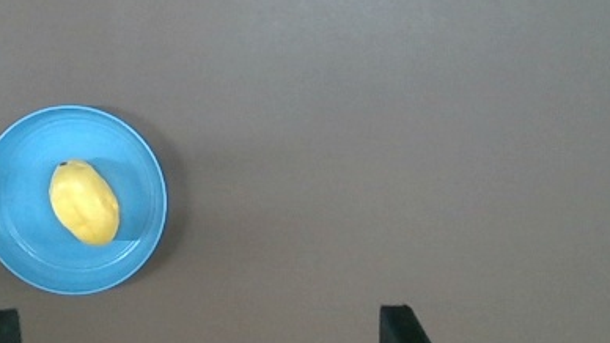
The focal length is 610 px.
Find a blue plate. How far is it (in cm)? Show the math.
Location: (10, 221)
Edges: (71, 106), (71, 293)
Apparent size = 293 − 106 = 187 px
Actual size ≈ 19.6 cm
Depth = focal length × actual size ÷ apparent size = 610 × 19.6 ÷ 187 = 63.9 cm
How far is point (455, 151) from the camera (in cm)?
63.4
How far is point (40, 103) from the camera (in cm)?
64.1
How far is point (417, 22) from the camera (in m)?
0.63
